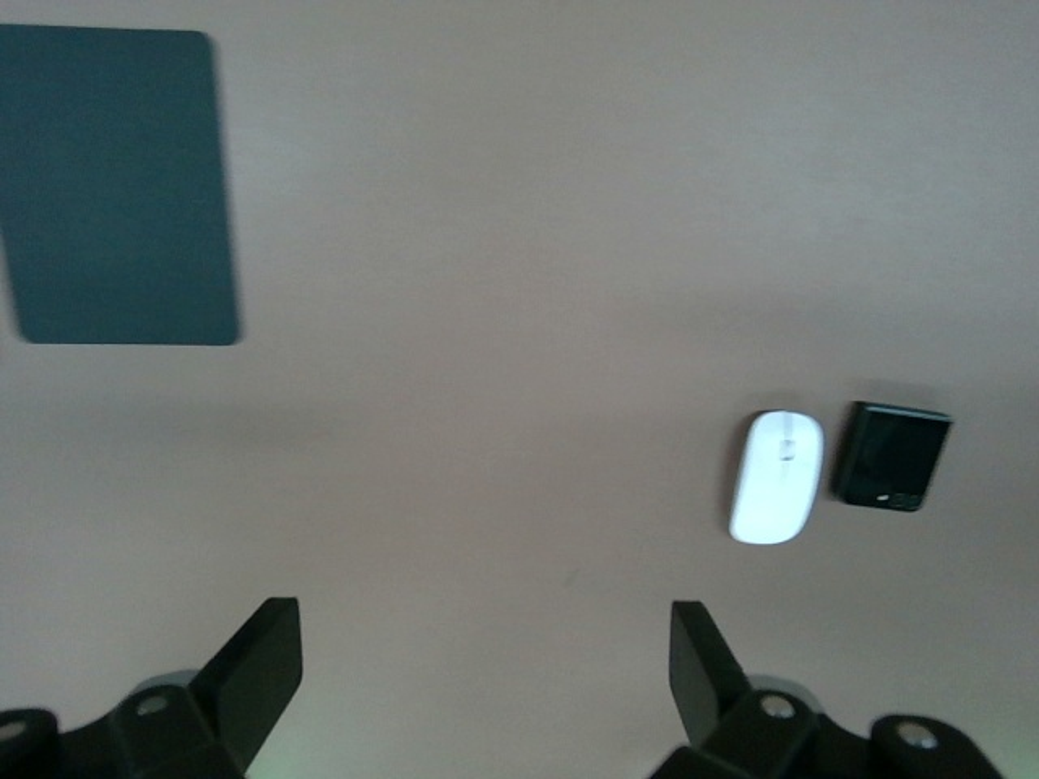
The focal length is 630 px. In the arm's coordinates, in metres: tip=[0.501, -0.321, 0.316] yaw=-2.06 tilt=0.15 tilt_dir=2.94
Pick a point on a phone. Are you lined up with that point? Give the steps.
Phone: pixel (893, 442)
Going straight down, the gripper lands at: (491, 380)
Offset right in the picture ≈ 0.314 m
Offset up in the picture ≈ -0.055 m
Picture right, in the arm's axes = (cos(yaw), sin(yaw)) = (cos(-2.06), sin(-2.06)) = (-0.470, -0.883)
Picture up, in the arm's axes = (-sin(yaw), cos(yaw)) = (0.883, -0.470)
Move = offset right × picture right + offset up × picture up = 0.314 × (-0.470, -0.883) + (-0.055) × (0.883, -0.470) = (-0.196, -0.251) m
Target = tip + move = (0.501, -0.321) + (-0.196, -0.251) = (0.305, -0.572) m
Distance to move = √((-0.196)² + (-0.251)²) = 0.318 m
Lined up (within 0.02 m)? 0.318 ≥ 0.02, so no
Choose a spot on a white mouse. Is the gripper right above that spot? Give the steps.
White mouse: pixel (776, 486)
Going straight down, the gripper lands at: (491, 380)
Offset right in the picture ≈ 0.217 m
Offset up in the picture ≈ -0.084 m
Picture right, in the arm's axes = (cos(yaw), sin(yaw)) = (cos(-2.06), sin(-2.06)) = (-0.470, -0.883)
Picture up, in the arm's axes = (-sin(yaw), cos(yaw)) = (0.883, -0.470)
Move = offset right × picture right + offset up × picture up = 0.217 × (-0.470, -0.883) + (-0.084) × (0.883, -0.470) = (-0.176, -0.152) m
Target = tip + move = (0.501, -0.321) + (-0.176, -0.152) = (0.325, -0.473) m
Distance to move = √((-0.176)² + (-0.152)²) = 0.233 m
Lined up (within 0.02 m)? 0.233 ≥ 0.02, so no
